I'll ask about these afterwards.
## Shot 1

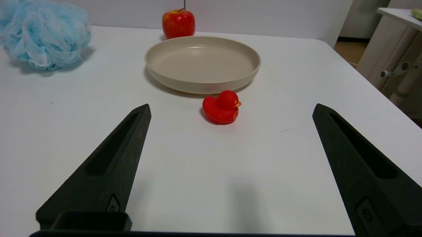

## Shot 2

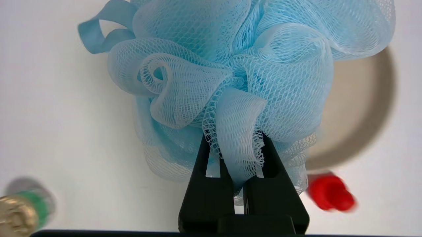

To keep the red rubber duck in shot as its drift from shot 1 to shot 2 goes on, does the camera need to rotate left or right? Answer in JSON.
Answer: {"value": "right"}
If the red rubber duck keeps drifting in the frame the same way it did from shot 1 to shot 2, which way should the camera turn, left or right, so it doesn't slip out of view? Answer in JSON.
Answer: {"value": "right"}
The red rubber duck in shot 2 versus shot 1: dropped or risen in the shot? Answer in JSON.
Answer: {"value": "dropped"}
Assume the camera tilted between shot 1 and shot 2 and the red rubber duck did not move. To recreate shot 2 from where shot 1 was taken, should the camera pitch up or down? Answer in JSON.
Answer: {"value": "up"}
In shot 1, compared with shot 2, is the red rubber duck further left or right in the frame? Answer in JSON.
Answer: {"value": "left"}
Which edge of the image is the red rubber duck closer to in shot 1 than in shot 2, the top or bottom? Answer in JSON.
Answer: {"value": "top"}
